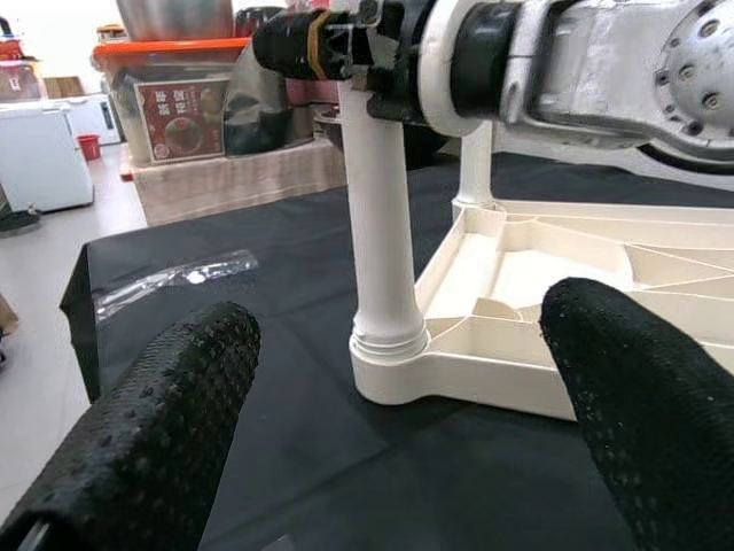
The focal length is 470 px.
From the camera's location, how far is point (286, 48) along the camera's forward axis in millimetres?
224

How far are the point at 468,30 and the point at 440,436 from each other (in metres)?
0.211

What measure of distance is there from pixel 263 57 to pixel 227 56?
1016 mm

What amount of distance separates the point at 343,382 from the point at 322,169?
1018mm

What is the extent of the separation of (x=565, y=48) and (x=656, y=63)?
0.031 metres

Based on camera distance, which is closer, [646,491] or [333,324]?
[646,491]

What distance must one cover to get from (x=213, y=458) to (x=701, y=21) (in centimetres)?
17.7

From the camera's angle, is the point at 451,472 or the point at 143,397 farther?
the point at 451,472

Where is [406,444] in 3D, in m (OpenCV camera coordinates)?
(0.021, 0.100, 0.270)

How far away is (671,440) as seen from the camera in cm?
6.4

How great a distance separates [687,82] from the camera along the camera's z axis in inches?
5.78

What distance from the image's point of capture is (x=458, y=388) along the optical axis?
289 millimetres

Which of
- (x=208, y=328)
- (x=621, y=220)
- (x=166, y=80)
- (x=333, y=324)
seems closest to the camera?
(x=208, y=328)

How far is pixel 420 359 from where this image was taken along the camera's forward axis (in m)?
0.283

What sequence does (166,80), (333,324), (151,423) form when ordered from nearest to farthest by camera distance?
(151,423)
(333,324)
(166,80)

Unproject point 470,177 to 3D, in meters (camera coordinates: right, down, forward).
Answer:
(0.116, -0.109, 0.547)

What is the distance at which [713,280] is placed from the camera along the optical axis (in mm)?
328

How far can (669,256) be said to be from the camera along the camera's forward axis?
1.269 ft

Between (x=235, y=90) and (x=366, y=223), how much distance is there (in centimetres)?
103.7

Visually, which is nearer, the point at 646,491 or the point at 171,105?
the point at 646,491

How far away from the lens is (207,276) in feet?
1.629

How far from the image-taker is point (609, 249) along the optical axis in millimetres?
428

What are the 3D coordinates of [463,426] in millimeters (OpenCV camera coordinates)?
(55, 93, 279)
